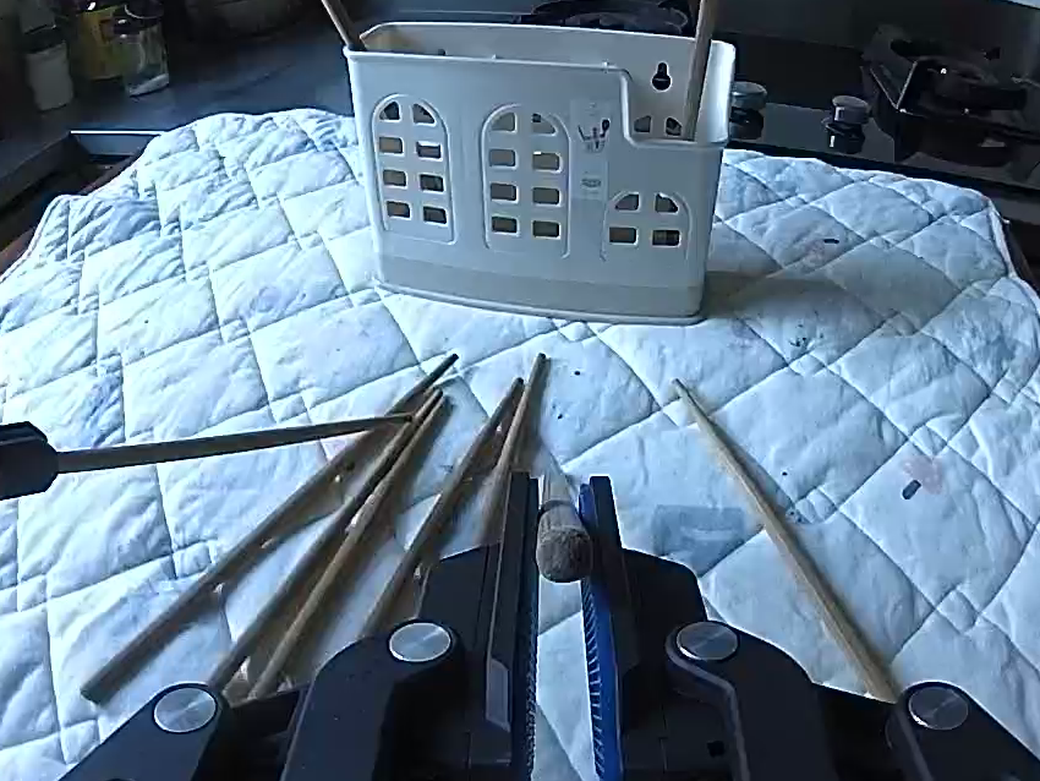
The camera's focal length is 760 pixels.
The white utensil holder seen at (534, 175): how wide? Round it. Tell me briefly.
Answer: It's about 18 cm across.
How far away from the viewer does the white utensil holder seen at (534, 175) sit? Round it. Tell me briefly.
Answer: It's 37 cm away.
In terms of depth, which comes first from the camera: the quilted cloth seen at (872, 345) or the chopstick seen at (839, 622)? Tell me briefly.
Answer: The chopstick is the nearer one.
